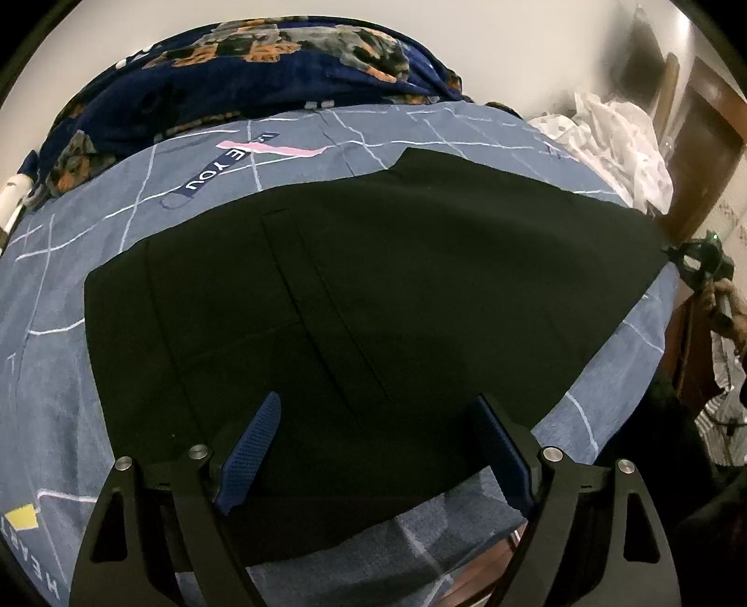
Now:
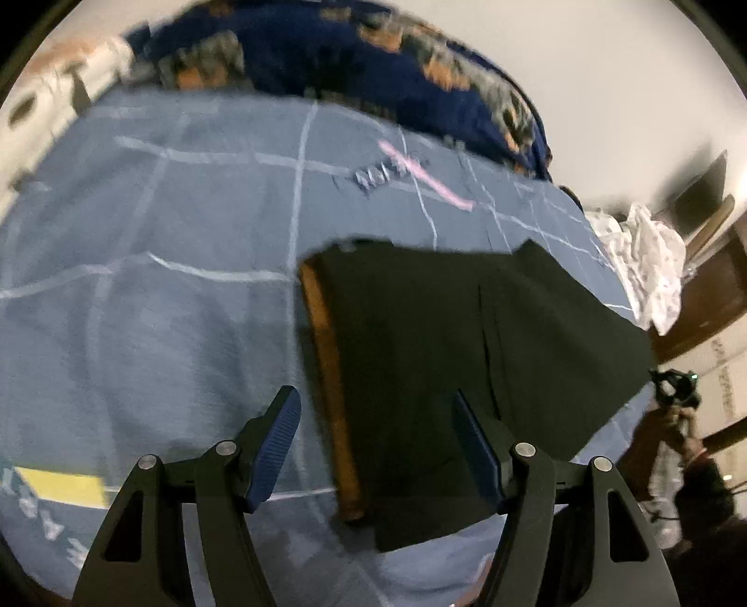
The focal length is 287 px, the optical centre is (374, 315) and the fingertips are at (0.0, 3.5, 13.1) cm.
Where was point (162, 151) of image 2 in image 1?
[45, 250]
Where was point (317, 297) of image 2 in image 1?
[90, 310]
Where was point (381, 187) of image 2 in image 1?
[210, 180]
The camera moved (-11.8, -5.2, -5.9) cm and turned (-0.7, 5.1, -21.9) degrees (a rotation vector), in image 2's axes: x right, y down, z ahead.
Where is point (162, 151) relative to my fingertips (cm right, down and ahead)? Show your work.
In image 1: (45, 250)
Lens distortion: too large to triangulate
Depth ≈ 16.1 cm
Right of the camera ≈ -17.8 cm
Down from the camera ≈ -13.8 cm
From the fingertips = (right, down, depth) - fingertips = (-17.8, -13.8, 16.1) - (0.0, 3.5, 13.1) = (-17.8, -17.3, 3.0) cm
Would the fingertips close on that exact spot? no
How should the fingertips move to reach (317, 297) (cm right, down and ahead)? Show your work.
In image 1: (90, 310)
Lens distortion: too large to triangulate
Depth ≈ 14.0 cm
Right of the camera = (x - centre x) × depth / focal length = (317 - 374) × 14.0 / 287 = -2.8 cm
Down from the camera = (y - centre y) × depth / focal length = (297 - 315) × 14.0 / 287 = -0.9 cm
From the fingertips = (right, down, depth) - fingertips = (-2.8, -0.9, 14.0) - (0.0, 3.5, 13.1) = (-2.8, -4.4, 0.9) cm
Would the fingertips close on that exact spot? no
